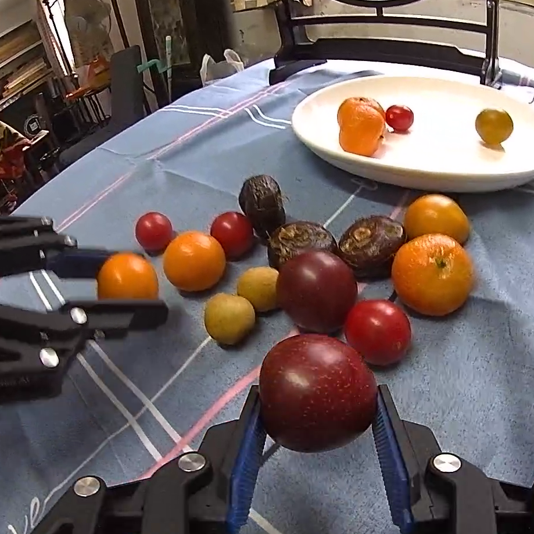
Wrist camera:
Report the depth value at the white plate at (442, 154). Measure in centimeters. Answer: 27.9 centimeters
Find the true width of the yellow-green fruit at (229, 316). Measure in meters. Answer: 0.027 meters
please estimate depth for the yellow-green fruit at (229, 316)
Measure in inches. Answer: 6.9 inches
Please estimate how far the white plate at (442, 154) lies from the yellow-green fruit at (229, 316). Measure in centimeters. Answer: 22.9 centimeters
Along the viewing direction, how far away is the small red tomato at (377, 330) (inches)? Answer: 6.2 inches
